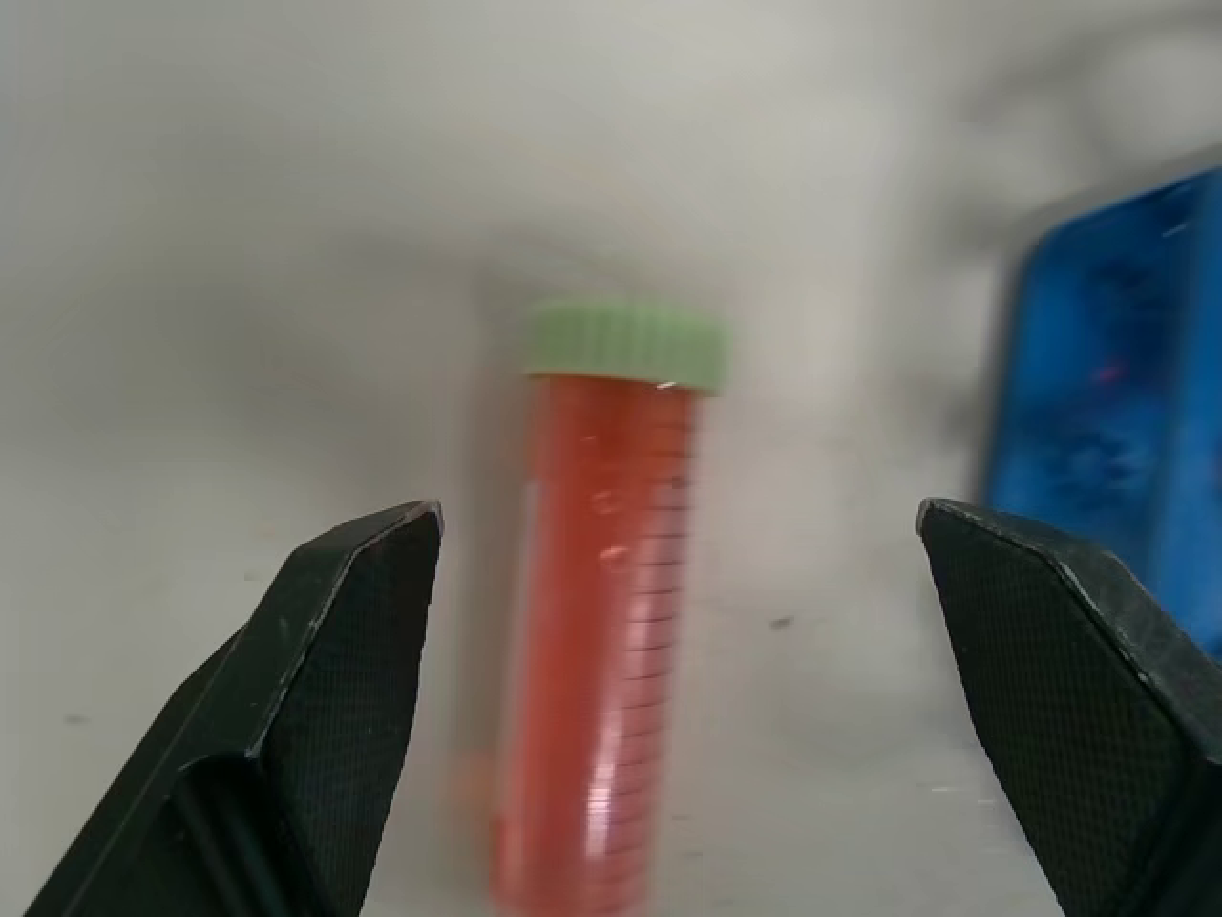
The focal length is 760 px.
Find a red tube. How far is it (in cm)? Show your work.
Position in the image: (613, 650)
Endpoints: (517, 605), (676, 616)
Size in the image = sqrt((676 - 517)^2 + (616 - 605)^2) = 159 px
True size: about 2.9 cm
Distance = focal length * true size / size in the image = 760 * 2.9 / 159 = 13.9 cm
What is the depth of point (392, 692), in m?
0.080
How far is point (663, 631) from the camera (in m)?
0.140
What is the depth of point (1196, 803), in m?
0.057
